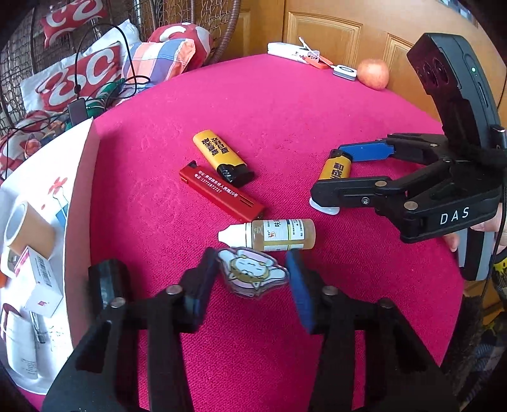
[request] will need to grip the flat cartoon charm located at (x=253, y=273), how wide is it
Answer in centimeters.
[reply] 3.0cm
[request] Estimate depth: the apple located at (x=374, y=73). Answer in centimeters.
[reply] 29.6cm
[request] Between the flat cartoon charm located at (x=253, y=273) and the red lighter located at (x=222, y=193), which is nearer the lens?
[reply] the flat cartoon charm
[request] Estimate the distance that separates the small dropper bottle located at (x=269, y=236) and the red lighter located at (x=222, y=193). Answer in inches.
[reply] 1.9in
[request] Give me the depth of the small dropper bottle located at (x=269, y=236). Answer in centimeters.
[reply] 11.7cm
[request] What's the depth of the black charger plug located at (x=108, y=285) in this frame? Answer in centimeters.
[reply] 9.0cm
